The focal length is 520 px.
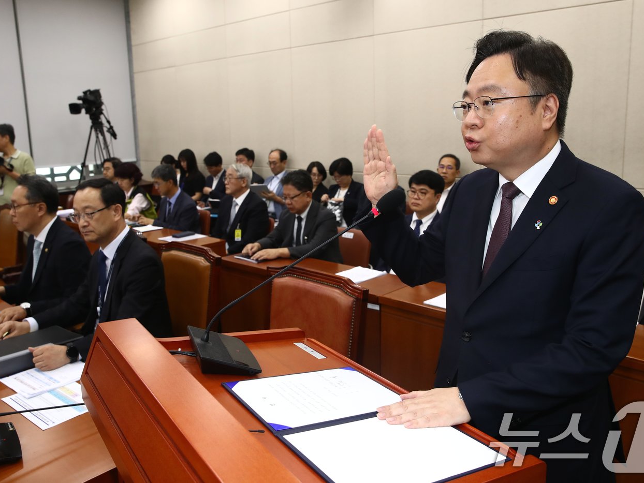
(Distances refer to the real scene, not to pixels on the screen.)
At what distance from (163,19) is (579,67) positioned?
21.8ft

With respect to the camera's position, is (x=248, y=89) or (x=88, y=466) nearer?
(x=88, y=466)

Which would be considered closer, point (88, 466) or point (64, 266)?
point (88, 466)

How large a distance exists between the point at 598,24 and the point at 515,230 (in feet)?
13.7

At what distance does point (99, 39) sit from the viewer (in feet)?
29.1

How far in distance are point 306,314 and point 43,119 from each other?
7983mm

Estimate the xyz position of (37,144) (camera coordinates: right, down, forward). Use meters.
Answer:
(-4.48, -1.53, 8.26)

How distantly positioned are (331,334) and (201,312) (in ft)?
2.88

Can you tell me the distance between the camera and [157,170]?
17.2 ft

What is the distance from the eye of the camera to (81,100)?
795 cm

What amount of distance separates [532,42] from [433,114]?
15.0ft

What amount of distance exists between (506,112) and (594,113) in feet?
13.2

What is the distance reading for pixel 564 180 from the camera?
1.10 meters

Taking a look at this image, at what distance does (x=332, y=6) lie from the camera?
20.5ft

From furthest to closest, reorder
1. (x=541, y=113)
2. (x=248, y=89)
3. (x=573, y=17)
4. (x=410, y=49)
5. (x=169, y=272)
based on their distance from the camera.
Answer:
1. (x=248, y=89)
2. (x=410, y=49)
3. (x=573, y=17)
4. (x=169, y=272)
5. (x=541, y=113)

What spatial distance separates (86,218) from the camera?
7.81ft

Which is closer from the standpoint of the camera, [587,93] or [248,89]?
[587,93]

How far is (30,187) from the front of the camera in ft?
9.49

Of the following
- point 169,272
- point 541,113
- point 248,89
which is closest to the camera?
point 541,113

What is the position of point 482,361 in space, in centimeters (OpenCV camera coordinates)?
(36, 27, 114)

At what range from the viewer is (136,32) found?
9.09 metres

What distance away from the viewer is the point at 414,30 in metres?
5.52

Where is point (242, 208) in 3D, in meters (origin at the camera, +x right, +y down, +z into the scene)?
(-0.74, -0.31, 4.83)
